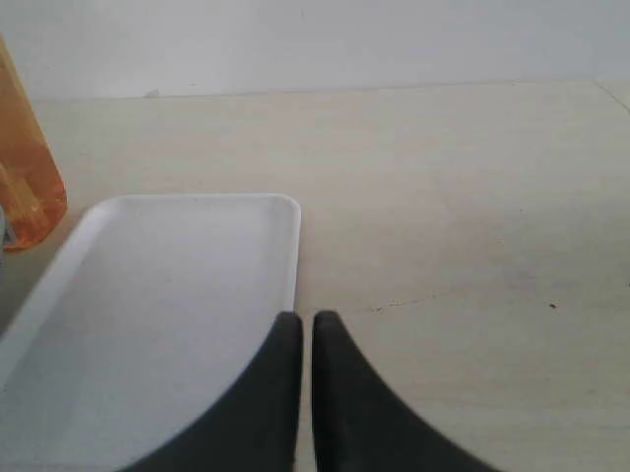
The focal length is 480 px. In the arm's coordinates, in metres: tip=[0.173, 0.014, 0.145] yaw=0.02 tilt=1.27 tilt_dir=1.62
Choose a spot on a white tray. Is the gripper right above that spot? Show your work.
White tray: at (168, 296)
Spot straight below the gripper: below the image
Error right in the image ≈ -0.117 m
Error up in the image ≈ 0.174 m
Image right, in the arm's axes = (cos(yaw), sin(yaw)) = (cos(0.02), sin(0.02)) = (1.000, 0.020)
Image up, in the arm's axes = (-sin(yaw), cos(yaw)) = (-0.020, 1.000)
Move = error right × image right + error up × image up = -0.117 × (1.000, 0.020) + 0.174 × (-0.020, 1.000) = (-0.120, 0.172) m
Target = tip + move = (0.173, 0.014) + (-0.120, 0.172) = (0.053, 0.186) m
Distance to move = √((-0.120)² + 0.172²) = 0.210 m
Lined up (within 0.02 m)? 0.210 ≥ 0.02, so no
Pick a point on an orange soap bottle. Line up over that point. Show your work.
Orange soap bottle: at (25, 167)
Spot straight below the gripper: below the image
Error right in the image ≈ -0.244 m
Error up in the image ≈ 0.271 m
Image right, in the arm's axes = (cos(yaw), sin(yaw)) = (cos(0.02), sin(0.02)) = (1.000, 0.020)
Image up, in the arm's axes = (-sin(yaw), cos(yaw)) = (-0.020, 1.000)
Move = error right × image right + error up × image up = -0.244 × (1.000, 0.020) + 0.271 × (-0.020, 1.000) = (-0.249, 0.266) m
Target = tip + move = (0.173, 0.014) + (-0.249, 0.266) = (-0.076, 0.280) m
Distance to move = √((-0.249)² + 0.266²) = 0.364 m
Lined up before moving (within 0.02 m)? 0.364 ≥ 0.02, so no
